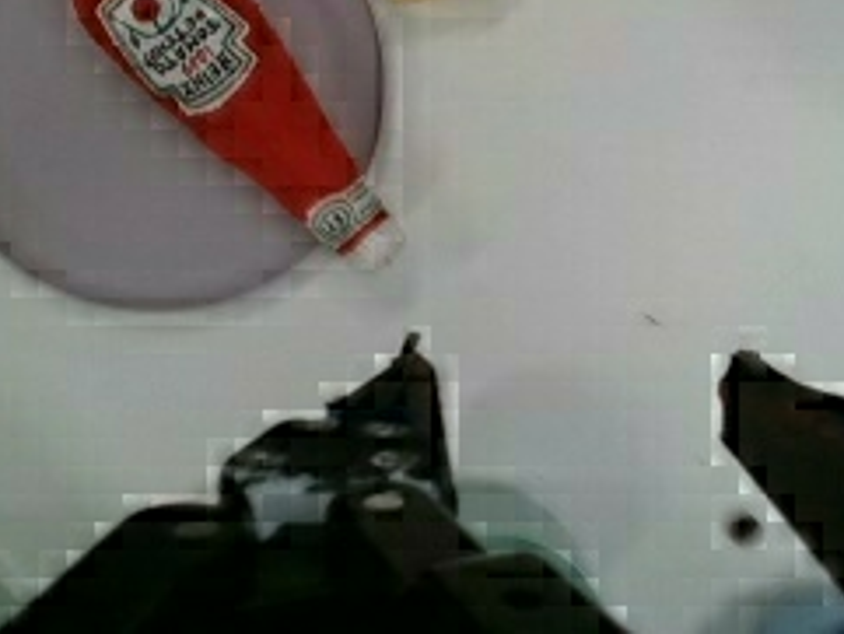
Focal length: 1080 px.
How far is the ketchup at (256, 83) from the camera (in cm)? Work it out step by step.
Physical span ≈ 5.8 cm
Edges: (203, 137), (287, 53)
Span in the image = √((287 − 203)² + (137 − 53)²) = 119 px
Distance = focal length × physical span / span in the image = 1080 × 5.8 / 119 = 52.6 cm
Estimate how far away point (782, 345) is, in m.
0.594
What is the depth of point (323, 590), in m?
0.102
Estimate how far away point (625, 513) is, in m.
0.588
